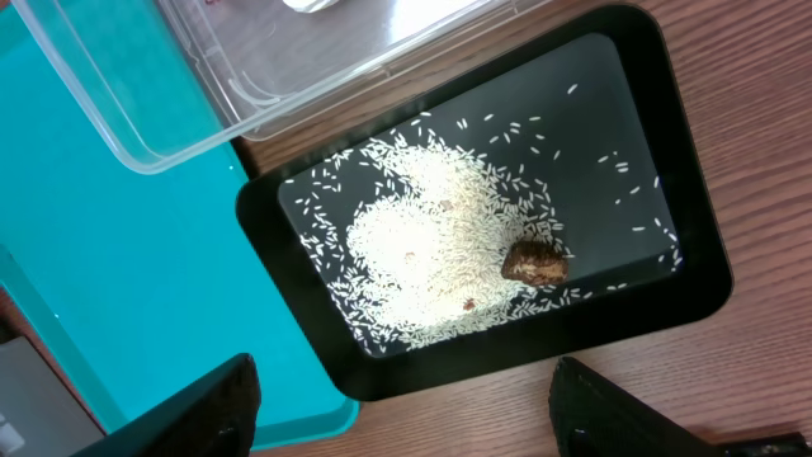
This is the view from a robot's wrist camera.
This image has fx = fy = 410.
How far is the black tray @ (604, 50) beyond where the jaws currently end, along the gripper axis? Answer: Looking down the gripper's axis, the fingertips are behind the black tray @ (604, 50) by 0.188m.
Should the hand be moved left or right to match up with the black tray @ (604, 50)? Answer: With the gripper as reference, the black tray @ (604, 50) sits to the right.
